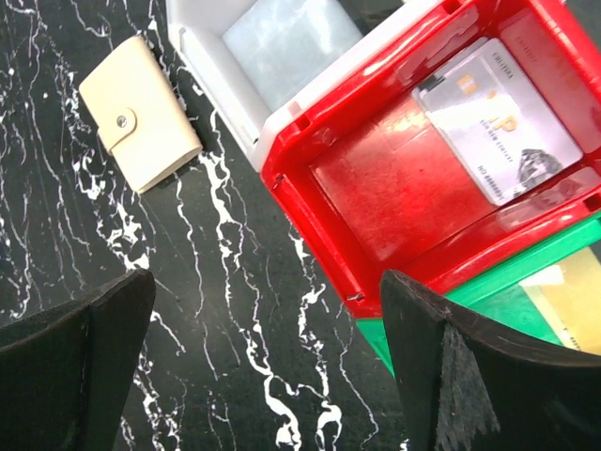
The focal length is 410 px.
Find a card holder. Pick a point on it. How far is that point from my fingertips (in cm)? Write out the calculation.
Where the fingertips would meet: at (263, 278), depth ≈ 14.9 cm
Card holder: at (147, 135), depth ≈ 32.6 cm
Forward = object depth − fingertip depth = 32.6 − 14.9 = 17.7 cm
Right of the fingertips ≈ -10.2 cm
Down from the fingertips ≈ -9.3 cm
Straight-line distance = √(forward² + right² + down²) = √(17.7² + (-10.2)² + (-9.3)²) = 22.4 cm
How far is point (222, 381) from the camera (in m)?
0.361
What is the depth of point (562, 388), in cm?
5.4
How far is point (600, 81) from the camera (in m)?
0.172
